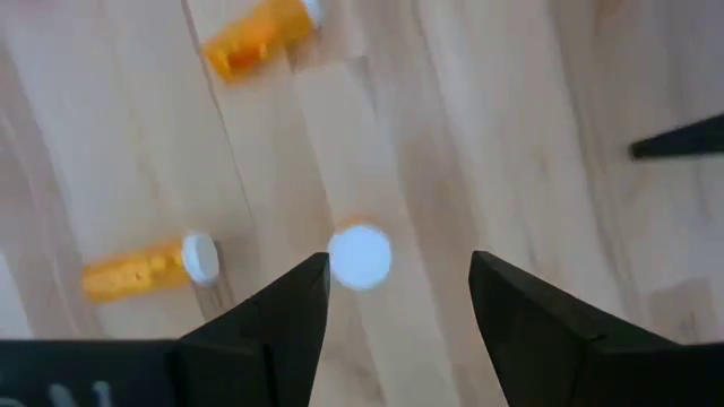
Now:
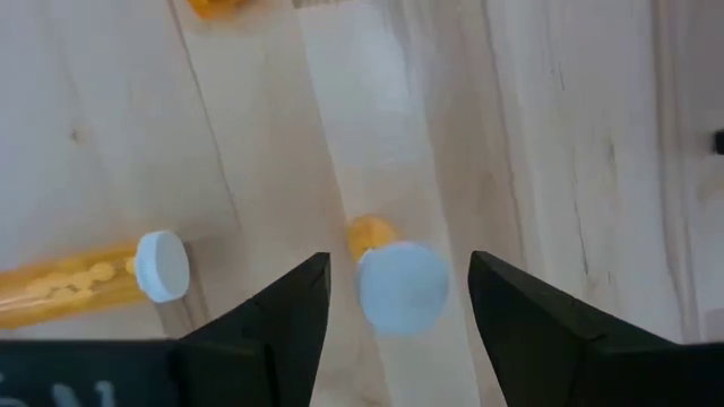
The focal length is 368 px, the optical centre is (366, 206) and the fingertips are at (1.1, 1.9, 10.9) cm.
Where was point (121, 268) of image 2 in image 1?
[171, 261]
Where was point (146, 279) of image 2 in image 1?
[189, 269]
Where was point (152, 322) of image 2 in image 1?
[191, 303]
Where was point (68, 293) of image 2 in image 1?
[135, 279]
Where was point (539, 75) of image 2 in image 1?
[478, 111]
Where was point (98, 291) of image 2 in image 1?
[156, 278]
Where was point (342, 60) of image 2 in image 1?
[327, 107]
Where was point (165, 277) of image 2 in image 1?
[202, 267]
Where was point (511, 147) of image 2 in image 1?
[461, 165]
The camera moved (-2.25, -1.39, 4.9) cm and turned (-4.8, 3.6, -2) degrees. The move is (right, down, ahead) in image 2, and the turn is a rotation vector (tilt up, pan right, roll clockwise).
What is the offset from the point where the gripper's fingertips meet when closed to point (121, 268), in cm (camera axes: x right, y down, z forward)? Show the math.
In image 1: (171, 261)
Lens distortion: small
With the camera's turn undone = (171, 261) rotated by (4.8, -3.6, 2) degrees = (141, 224)
Shift in y = 224 - 268 = -44 px
Pixels from centre = 224 - 206 = 18 px
Depth = (focal length * move down - pixels from centre * move ahead) / shift = (368 * (-1.39) - 18 * 4.9) / (-44) = (-511.52 - 88.2) / (-44) = -599.72 / (-44) = 13.6 cm
Right of the camera = (x - centre x) * depth / focal length = (121 - 366) * 13.6 / 368 = -9.1 cm
Down from the camera = (y - centre y) * depth / focal length = (268 - 206) * 13.6 / 368 = 2.3 cm
From the fingertips = (right, down, depth) - fingertips = (-9.1, 2.3, 13.6) - (1.1, 1.9, 10.9) = (-10.2, 0.4, 2.7) cm
Between the fingers? no
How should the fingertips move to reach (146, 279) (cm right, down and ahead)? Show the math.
In image 1: (189, 269)
Lens distortion: small
With the camera's turn undone = (189, 269) rotated by (4.8, -3.6, 2) degrees = (160, 232)
Shift in y = 232 - 279 = -47 px
Pixels from centre = 232 - 206 = 26 px
Depth = (focal length * move down - pixels from centre * move ahead) / shift = (368 * (-1.39) - 26 * 4.9) / (-47) = (-511.52 - 127.4) / (-47) = -638.92 / (-47) = 13.6 cm
Right of the camera ~ -8.3 cm
Down from the camera ~ 2.8 cm
From the fingertips = (right, down, depth) - fingertips = (-8.3, 2.8, 13.6) - (1.1, 1.9, 10.9) = (-9.4, 0.9, 2.7) cm
Between the fingers? no
